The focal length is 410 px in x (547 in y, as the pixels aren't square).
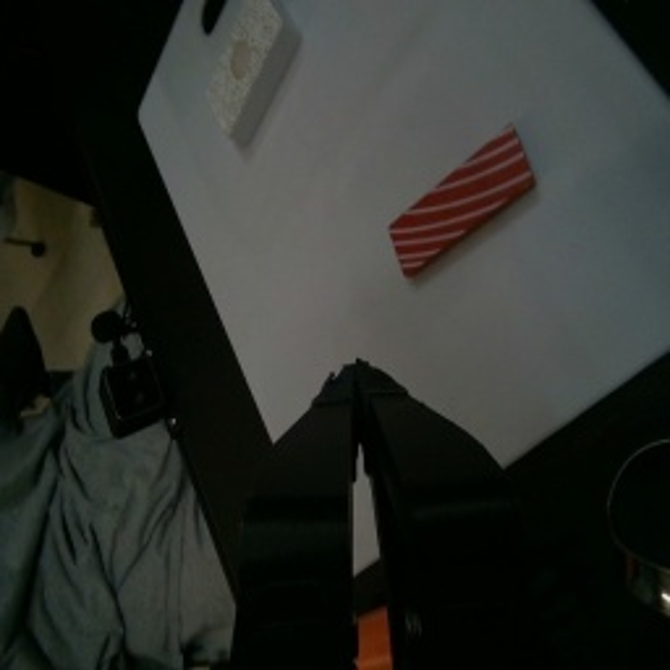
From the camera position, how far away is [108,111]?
0.434m

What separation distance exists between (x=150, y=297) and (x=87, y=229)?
1684mm

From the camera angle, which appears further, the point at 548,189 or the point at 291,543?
the point at 548,189

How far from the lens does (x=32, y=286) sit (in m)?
2.113

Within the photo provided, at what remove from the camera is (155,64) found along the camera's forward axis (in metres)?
0.380

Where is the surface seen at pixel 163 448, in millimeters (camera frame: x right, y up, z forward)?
(-190, -94, 456)

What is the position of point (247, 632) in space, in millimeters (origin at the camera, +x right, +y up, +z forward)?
(-14, -36, 66)

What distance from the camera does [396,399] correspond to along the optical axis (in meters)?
0.111

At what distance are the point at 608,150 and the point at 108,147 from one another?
1.479 feet

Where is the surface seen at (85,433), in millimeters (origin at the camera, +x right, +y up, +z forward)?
(-331, -96, 540)

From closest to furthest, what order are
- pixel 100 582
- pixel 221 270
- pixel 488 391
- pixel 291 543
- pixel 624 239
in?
pixel 291 543 < pixel 624 239 < pixel 488 391 < pixel 221 270 < pixel 100 582

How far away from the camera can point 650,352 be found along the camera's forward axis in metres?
0.179

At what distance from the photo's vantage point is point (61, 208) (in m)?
1.919

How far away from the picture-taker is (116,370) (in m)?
0.360

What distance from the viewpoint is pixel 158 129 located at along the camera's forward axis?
14.93 inches

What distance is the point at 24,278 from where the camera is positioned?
7.130ft

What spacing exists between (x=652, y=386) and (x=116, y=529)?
21.52 inches

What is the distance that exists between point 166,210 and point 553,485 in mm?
350

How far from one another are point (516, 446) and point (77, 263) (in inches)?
81.79

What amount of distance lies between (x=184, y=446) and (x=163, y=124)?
222 millimetres

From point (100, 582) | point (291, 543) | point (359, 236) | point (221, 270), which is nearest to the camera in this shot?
point (291, 543)

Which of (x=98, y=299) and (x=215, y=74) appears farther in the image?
(x=98, y=299)

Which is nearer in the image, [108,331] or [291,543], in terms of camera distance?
[291,543]
